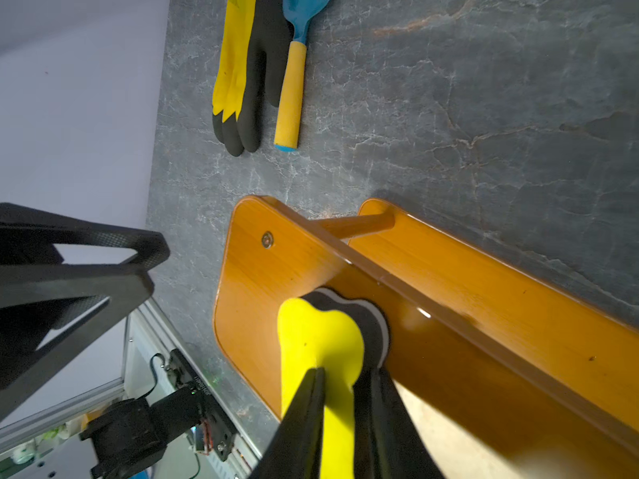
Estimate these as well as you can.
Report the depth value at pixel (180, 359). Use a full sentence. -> The photo places pixel (180, 359) at a depth of 52.7 cm.
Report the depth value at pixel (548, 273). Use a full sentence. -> The photo places pixel (548, 273) at a depth of 17.5 cm.
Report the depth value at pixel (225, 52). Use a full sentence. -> The photo places pixel (225, 52) at a depth of 33.4 cm.
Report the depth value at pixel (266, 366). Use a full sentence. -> The photo places pixel (266, 366) at a depth of 14.8 cm.
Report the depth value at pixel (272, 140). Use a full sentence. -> The photo places pixel (272, 140) at a depth of 33.0 cm.
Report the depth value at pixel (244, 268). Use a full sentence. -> The photo places pixel (244, 268) at a depth of 15.1 cm.
